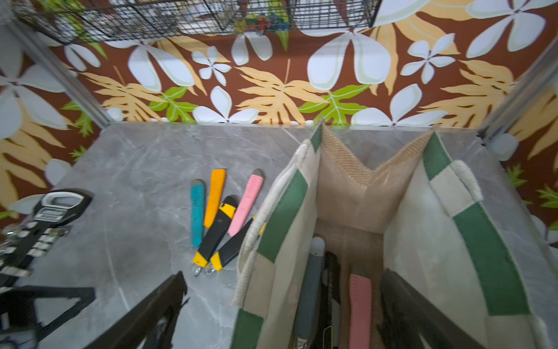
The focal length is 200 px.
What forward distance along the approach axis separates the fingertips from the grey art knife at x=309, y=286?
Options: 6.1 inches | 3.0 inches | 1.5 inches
6.1 inches
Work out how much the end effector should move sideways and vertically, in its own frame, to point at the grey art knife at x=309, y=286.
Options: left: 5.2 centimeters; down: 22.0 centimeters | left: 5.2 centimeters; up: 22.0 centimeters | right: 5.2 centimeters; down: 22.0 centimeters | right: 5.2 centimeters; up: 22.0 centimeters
right: 5.2 centimeters; down: 22.0 centimeters
